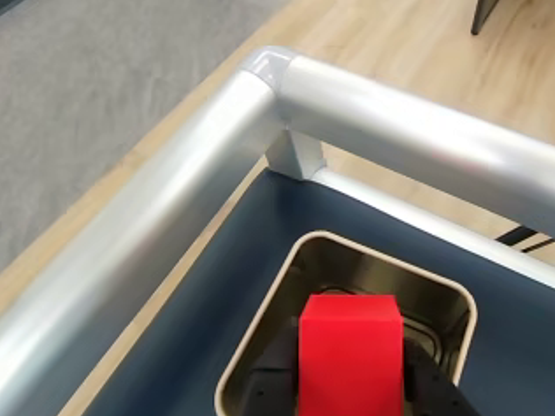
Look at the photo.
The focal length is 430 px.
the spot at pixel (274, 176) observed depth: 27.4 centimetres.
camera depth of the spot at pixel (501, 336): 21.1 centimetres.
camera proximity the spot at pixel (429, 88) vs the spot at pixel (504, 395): The spot at pixel (504, 395).
